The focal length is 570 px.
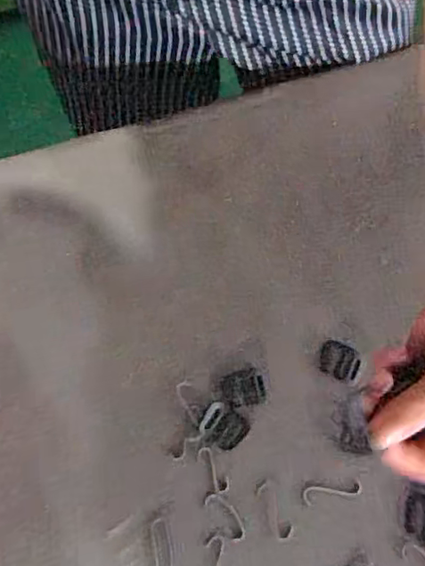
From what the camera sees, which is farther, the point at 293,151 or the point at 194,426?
the point at 293,151

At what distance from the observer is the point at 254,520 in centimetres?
38.9

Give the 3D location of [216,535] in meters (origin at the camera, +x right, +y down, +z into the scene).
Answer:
(0.004, 0.161, 0.387)

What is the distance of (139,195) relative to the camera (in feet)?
1.550

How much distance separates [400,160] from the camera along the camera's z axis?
453 millimetres

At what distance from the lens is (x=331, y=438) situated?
0.403 m

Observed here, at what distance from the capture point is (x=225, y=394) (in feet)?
1.362

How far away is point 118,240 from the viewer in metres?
0.463

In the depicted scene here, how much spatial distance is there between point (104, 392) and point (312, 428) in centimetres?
15.0

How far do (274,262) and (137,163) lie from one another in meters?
0.142

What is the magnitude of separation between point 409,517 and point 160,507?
0.164m

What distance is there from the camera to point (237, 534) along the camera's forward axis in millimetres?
386

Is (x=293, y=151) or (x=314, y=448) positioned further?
(x=293, y=151)

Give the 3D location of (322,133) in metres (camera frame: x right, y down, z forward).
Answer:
(0.095, -0.129, 0.478)

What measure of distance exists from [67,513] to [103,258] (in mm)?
181

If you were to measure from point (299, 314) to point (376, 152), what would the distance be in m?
0.151

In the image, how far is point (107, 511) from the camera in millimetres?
397

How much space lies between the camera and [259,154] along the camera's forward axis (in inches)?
19.02

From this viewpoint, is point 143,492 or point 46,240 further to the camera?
point 46,240

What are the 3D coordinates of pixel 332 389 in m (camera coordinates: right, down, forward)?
(0.087, 0.075, 0.414)

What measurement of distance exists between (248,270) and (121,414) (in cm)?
14.3
